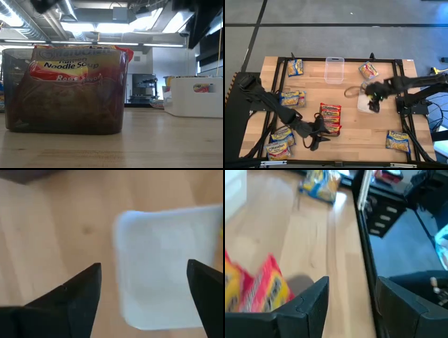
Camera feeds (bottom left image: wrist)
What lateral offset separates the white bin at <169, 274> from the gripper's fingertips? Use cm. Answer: I'd say 5.3 cm right.
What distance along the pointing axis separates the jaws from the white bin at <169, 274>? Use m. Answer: Approx. 0.129 m.
